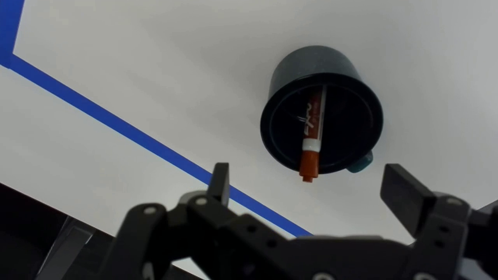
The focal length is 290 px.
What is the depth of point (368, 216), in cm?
42.1
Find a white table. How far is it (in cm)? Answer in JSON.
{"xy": [175, 90], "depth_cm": 34.0}
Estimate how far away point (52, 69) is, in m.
0.34
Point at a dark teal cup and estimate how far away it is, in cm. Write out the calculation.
Position in the image: (315, 60)
Edges: (269, 97), (382, 127)
Span in pixels = sqrt((382 - 269)^2 + (127 - 97)^2) = 117 px
Physical span: about 9.6 cm
Distance from the camera = focal length * physical span / span in pixels = 290 * 9.6 / 117 = 23.8 cm
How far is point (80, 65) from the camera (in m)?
0.34
